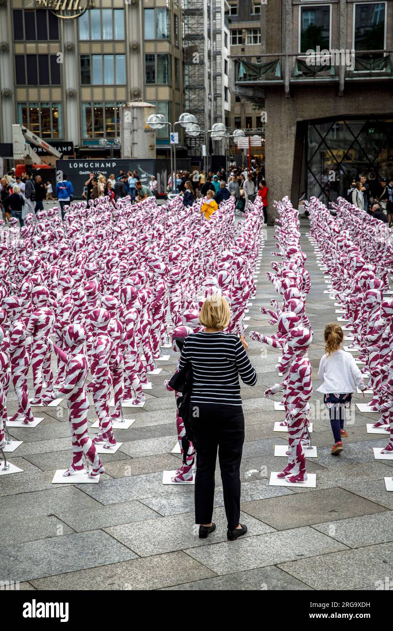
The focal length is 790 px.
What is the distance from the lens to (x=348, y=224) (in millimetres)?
22156

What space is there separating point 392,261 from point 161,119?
2210 cm

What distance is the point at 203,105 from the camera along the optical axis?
74.1 m

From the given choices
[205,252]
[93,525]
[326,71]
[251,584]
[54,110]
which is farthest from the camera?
[54,110]

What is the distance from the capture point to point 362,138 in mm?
34875

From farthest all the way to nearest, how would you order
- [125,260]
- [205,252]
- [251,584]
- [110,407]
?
1. [205,252]
2. [125,260]
3. [110,407]
4. [251,584]

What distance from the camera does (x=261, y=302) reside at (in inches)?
656

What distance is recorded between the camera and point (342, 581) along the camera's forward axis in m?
5.51

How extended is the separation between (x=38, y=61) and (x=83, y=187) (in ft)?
105

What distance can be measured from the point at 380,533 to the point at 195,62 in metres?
69.8

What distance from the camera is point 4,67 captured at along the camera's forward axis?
63469mm

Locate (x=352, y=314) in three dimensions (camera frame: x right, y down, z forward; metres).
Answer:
(2.54, -0.01, 12.87)

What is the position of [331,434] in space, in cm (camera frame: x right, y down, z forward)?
(150, 132, 877)

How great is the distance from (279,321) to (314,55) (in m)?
24.7

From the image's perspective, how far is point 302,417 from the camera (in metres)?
7.41

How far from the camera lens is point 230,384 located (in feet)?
19.5

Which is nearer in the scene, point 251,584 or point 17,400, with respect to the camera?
point 251,584

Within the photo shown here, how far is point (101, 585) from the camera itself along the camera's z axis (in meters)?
5.53

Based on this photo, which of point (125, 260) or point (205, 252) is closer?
point (125, 260)

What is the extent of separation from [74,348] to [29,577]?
2.99 metres

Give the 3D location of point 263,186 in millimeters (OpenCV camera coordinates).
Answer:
(2763, -5275, 32344)

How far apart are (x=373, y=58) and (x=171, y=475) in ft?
86.6

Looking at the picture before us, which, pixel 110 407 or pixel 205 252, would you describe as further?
pixel 205 252
